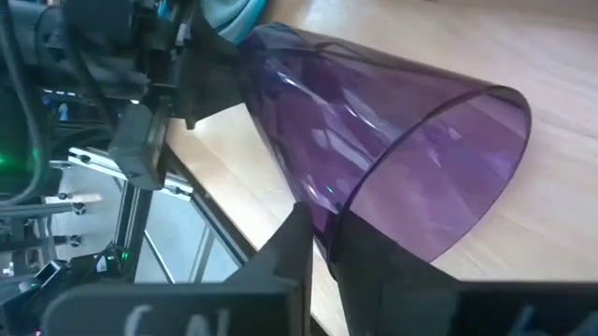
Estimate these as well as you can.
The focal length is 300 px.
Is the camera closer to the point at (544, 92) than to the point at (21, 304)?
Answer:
Yes.
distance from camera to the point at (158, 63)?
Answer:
~20.4 centimetres.
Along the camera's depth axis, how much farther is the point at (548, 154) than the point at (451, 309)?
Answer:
~8.6 centimetres.
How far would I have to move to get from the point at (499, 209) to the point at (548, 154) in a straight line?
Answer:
~3.0 centimetres.
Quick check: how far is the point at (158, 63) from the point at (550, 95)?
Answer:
~21.8 centimetres.
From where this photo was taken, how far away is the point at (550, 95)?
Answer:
~12.4 centimetres.
